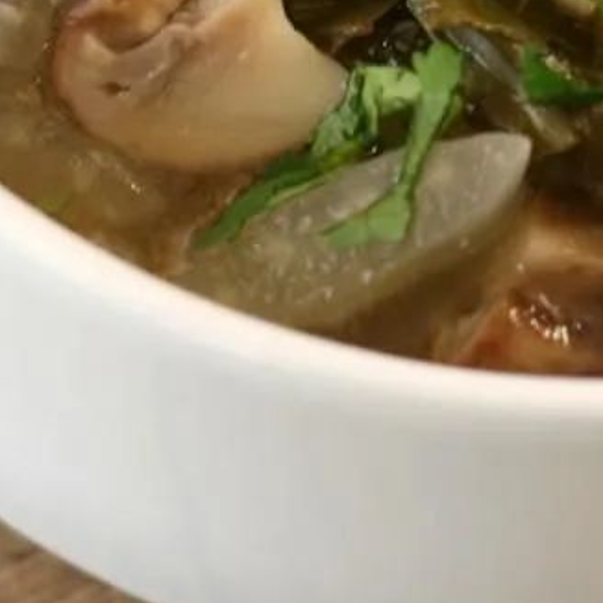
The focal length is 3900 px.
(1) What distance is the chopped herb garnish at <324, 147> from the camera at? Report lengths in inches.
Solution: around 11.5 inches
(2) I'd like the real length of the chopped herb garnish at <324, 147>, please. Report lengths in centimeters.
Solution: around 2.2 centimeters
